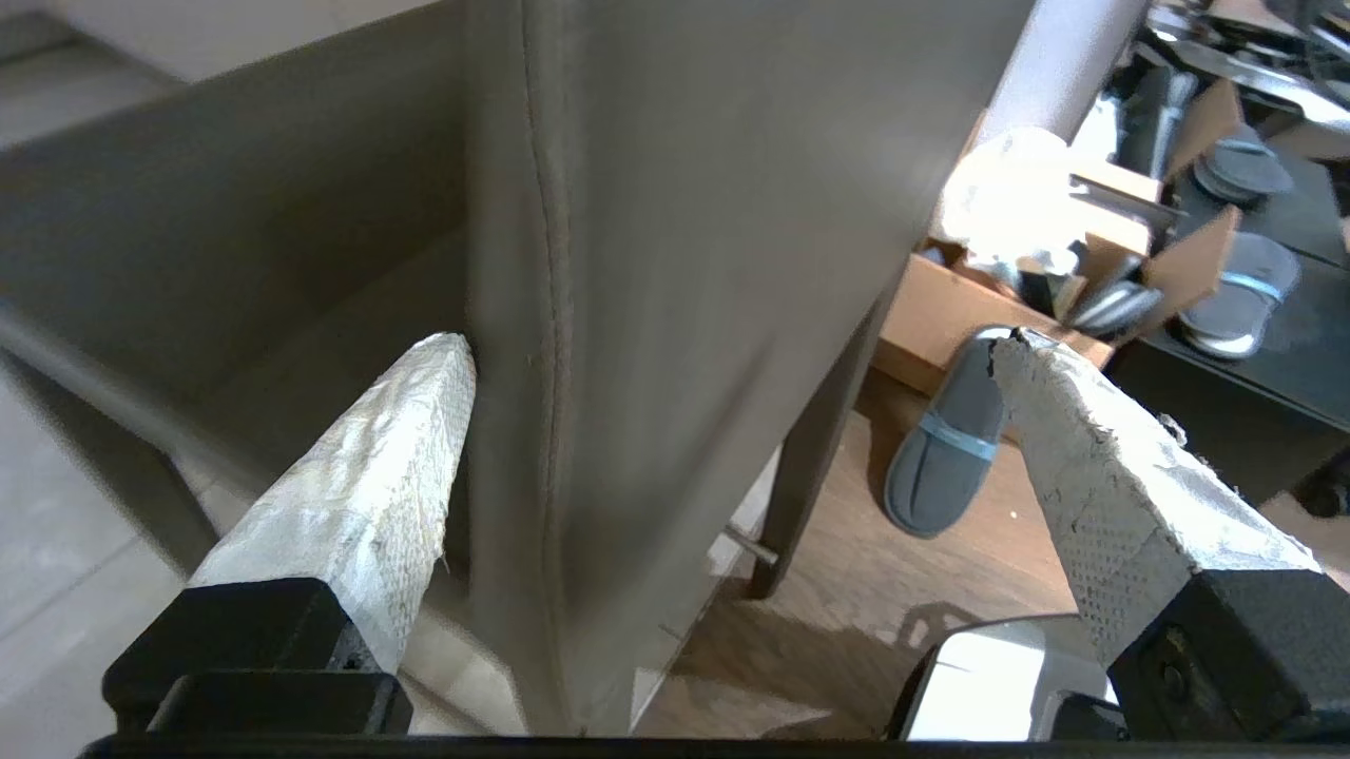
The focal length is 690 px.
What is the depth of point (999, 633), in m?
0.596
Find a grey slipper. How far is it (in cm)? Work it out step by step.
Position in the image: (940, 465)
Endpoints: (926, 411), (994, 452)
Size in pixels = √((994 - 926)² + (452 - 411)²) = 79 px
Real size ≈ 9.8 cm
Depth = focal length × real size / size in pixels = 690 × 9.8 / 79 = 85.6 cm
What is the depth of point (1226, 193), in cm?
100.5
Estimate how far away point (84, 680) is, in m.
0.697
